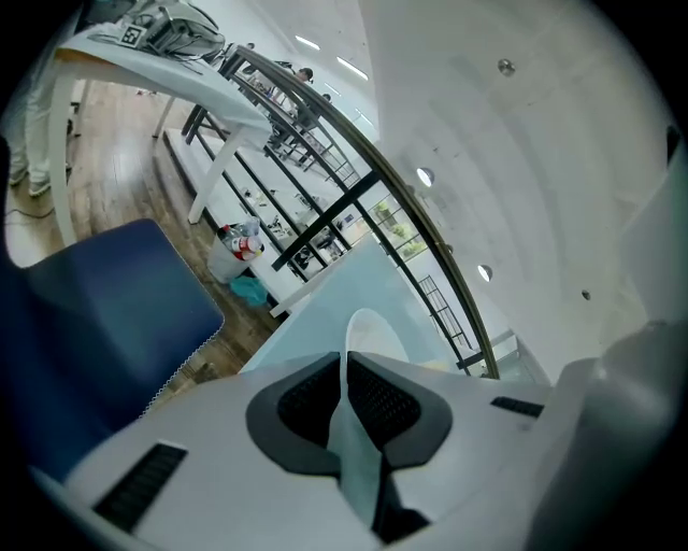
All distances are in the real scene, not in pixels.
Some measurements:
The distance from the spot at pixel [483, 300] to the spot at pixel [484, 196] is 125.0 inches.
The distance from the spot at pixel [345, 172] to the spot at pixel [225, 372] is 219.5 inches.
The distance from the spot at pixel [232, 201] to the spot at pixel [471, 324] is 74.9 inches.
